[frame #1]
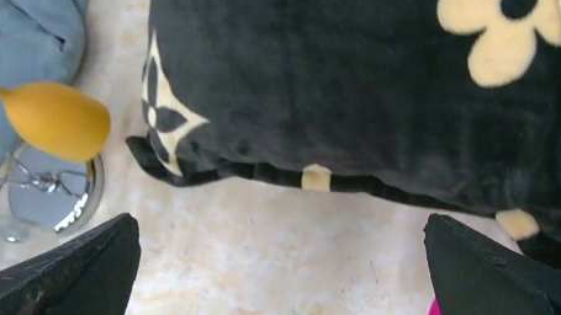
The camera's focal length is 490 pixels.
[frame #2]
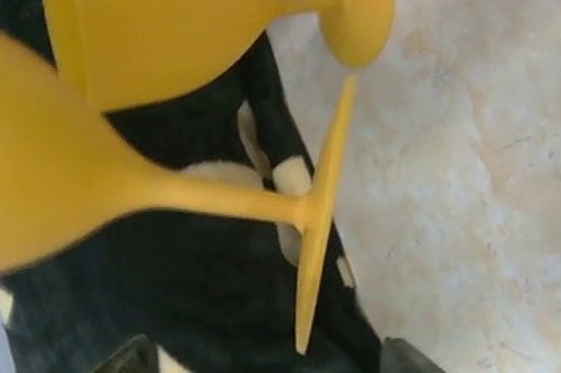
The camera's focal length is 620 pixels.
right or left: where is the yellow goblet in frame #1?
Left.
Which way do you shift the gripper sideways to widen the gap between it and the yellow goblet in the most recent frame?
Right.
